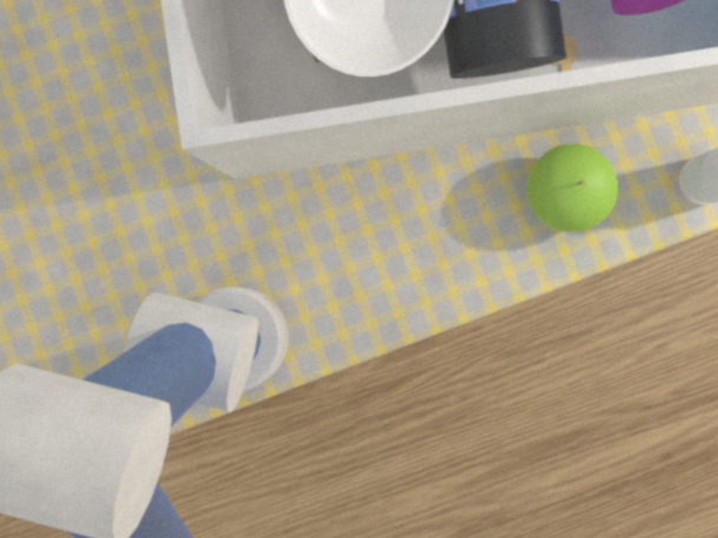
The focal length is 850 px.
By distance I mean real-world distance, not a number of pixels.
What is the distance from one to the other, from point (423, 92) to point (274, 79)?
132mm

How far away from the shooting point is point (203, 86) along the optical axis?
62.6 cm

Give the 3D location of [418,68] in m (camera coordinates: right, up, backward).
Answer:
(0.053, 0.176, -0.737)

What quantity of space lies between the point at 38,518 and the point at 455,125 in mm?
400

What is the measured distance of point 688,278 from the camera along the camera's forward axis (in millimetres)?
1347

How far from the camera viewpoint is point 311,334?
743mm

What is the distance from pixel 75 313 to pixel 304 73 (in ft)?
0.960

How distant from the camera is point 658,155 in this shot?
0.725 m

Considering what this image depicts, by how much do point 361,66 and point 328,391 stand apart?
33.51 inches

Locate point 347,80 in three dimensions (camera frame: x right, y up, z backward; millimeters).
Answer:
(-10, 166, -741)

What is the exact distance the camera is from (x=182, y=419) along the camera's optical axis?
0.750 metres

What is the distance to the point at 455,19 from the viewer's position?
1.988 feet

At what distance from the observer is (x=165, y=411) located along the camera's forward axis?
0.418 m

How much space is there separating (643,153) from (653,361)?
0.708 meters

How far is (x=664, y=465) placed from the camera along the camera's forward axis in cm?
134.6

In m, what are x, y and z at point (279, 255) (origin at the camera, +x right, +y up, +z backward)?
(-0.070, 0.012, -0.746)

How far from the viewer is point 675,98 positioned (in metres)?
0.665
